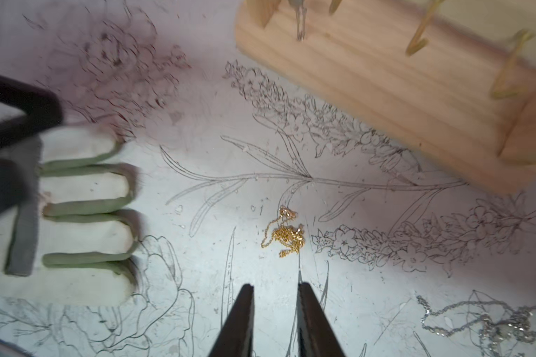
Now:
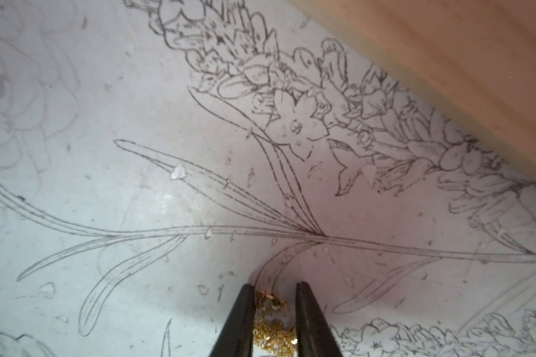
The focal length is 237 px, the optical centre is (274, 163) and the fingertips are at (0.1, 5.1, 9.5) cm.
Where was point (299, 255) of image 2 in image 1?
[299, 188]
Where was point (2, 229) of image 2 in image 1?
[165, 178]
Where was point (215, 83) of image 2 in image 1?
[263, 112]
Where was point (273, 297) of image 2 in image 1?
[287, 212]
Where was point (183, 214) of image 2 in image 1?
[246, 168]
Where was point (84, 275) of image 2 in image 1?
[197, 201]
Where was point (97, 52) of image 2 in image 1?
[219, 103]
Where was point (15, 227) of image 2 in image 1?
[171, 177]
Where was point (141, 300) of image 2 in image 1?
[222, 215]
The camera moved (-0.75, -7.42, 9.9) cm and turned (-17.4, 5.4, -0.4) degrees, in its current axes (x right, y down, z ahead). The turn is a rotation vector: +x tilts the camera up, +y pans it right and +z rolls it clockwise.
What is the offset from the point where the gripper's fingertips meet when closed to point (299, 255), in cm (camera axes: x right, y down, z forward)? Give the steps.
Same point in image 1: (299, 188)
Lens distortion: small
Corrected for the turn = (299, 188) rotated by (17.4, -5.4, 0.4) degrees = (277, 115)
Disparity in y = 115 − 255 = -140 px
Pixels from centre = 115 − 163 = -48 px
Depth = (focal length × move down − pixels from centre × move ahead) ÷ disparity = (237 × (-7.42) − (-48) × 9.9) ÷ (-140) = (-1758.54 − (-475.2)) ÷ (-140) = -1283.34 ÷ (-140) = 9.2 cm
Right of the camera ≈ 0.9 cm
Down from the camera ≈ 3.3 cm
From the fingertips = (right, down, depth) − fingertips = (0.9, 3.3, 9.2) − (0.1, 5.1, 9.5) = (0.8, -1.8, -0.3) cm
Between the fingers? maybe
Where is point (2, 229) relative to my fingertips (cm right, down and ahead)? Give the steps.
Same point in image 1: (165, 178)
Lens distortion: small
Corrected for the turn = (165, 178) rotated by (17.4, -5.4, 0.4) degrees = (133, 103)
Disparity in x = 133 − 2 = 131 px
Pixels from centre = 133 − 274 = -141 px
Depth = (focal length × move right − pixels from centre × move ahead) ÷ disparity = (237 × (-0.75) − (-141) × 9.9) ÷ 131 = (-177.75 − (-1395.9)) ÷ 131 = 1218.15 ÷ 131 = 9.3 cm
Right of the camera ≈ -10.7 cm
Down from the camera ≈ 2.4 cm
From the fingertips = (right, down, depth) − fingertips = (-10.7, 2.4, 9.3) − (0.1, 5.1, 9.5) = (-10.8, -2.7, -0.2) cm
Between the fingers? no
